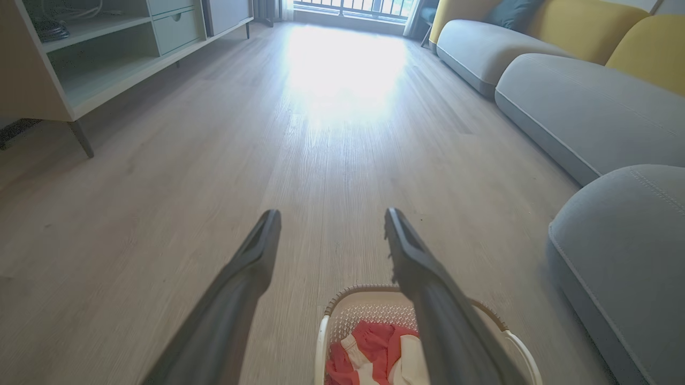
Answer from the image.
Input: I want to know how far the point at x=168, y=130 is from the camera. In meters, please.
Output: I'd estimate 1.039 m.
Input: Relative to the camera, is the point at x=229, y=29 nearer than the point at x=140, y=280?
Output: No
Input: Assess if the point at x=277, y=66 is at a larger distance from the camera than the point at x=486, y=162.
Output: Yes
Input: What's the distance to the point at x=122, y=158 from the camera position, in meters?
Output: Estimated at 0.881 m.
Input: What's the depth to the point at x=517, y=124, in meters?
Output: Depth: 1.390 m.
